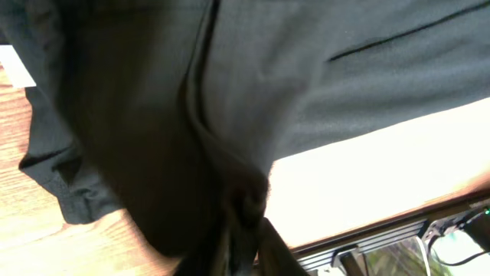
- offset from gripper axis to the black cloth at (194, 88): Left by 0.04 m, up by 0.02 m.
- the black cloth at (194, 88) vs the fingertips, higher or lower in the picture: Higher.
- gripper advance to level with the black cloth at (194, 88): 0.12 m.
